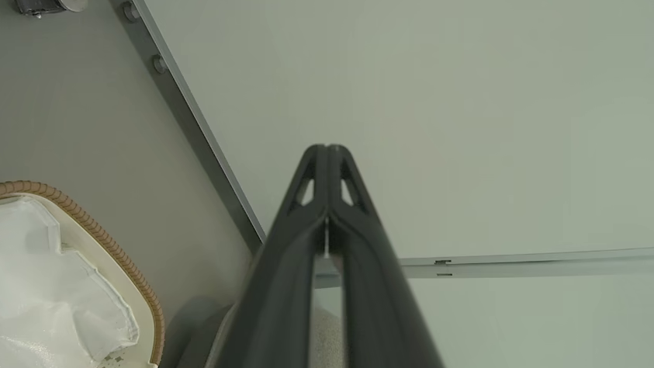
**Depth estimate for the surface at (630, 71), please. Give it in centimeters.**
I'd say 52.9cm.

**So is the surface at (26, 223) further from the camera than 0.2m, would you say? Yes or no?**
yes

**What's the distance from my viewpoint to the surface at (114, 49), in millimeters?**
Roughly 607mm from the viewpoint.

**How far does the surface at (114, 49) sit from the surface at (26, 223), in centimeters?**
Around 36.9cm, point to point.

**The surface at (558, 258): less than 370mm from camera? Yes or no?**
no

